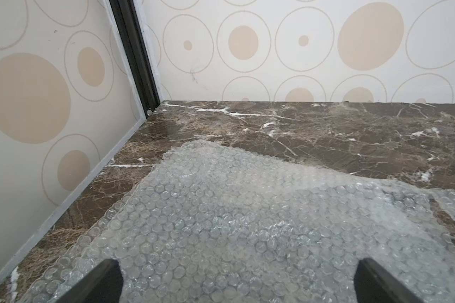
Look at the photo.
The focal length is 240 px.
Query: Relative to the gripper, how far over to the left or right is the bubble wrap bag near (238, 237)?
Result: 0.2 cm to the right
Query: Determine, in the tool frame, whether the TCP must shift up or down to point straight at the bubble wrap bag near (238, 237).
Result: down
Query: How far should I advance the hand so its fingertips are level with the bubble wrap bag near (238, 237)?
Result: 9.7 cm
